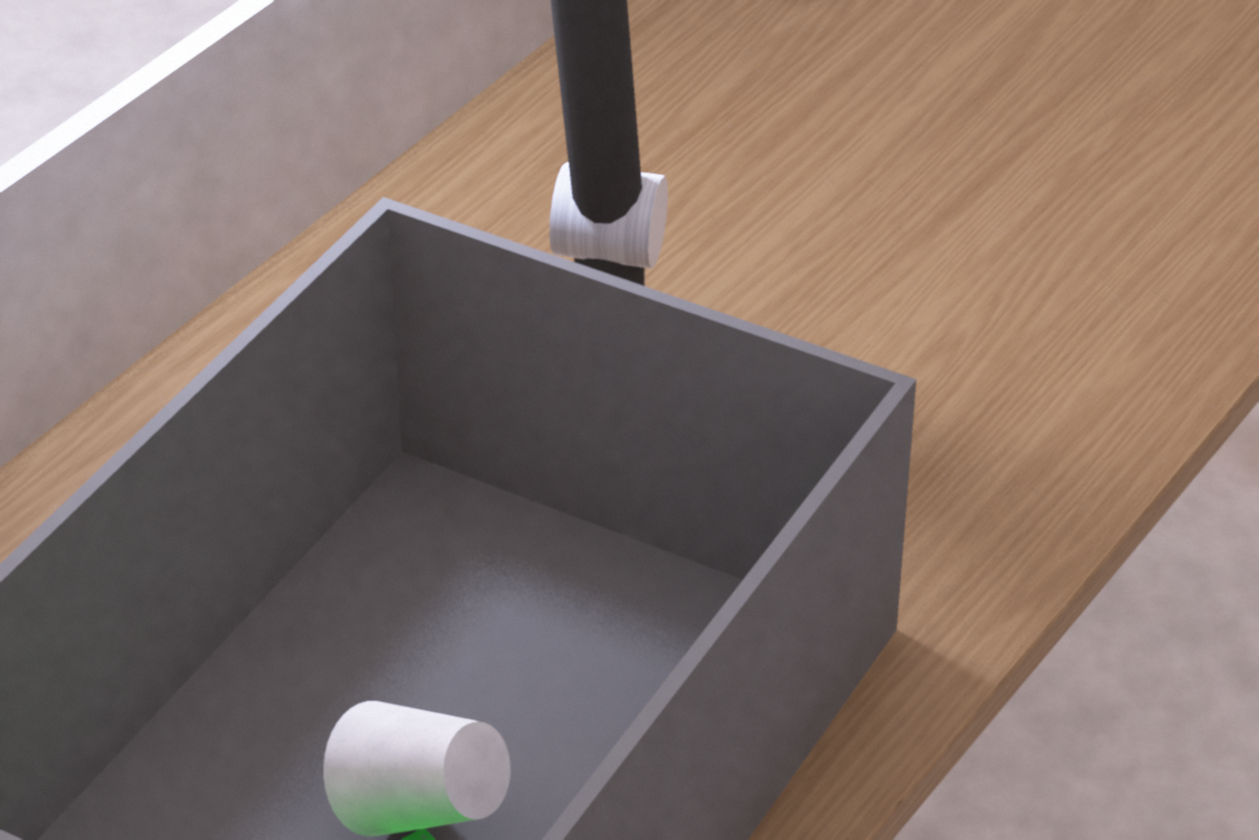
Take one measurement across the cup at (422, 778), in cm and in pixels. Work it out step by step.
Physical span ≈ 11.5 cm
Endpoints: (324, 759), (505, 794)
Apparent span = √((505 - 324)² + (794 - 759)²) = 184 px
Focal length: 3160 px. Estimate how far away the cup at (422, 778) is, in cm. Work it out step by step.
Depth = focal length · physical span / apparent span = 3160 · 11.5 / 184 = 197.5 cm
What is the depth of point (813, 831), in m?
2.003
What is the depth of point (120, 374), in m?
2.351
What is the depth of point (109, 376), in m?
2.341
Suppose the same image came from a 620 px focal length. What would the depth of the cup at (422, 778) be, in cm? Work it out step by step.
Depth = focal length · physical span / apparent span = 620 · 11.5 / 184 = 38.8 cm
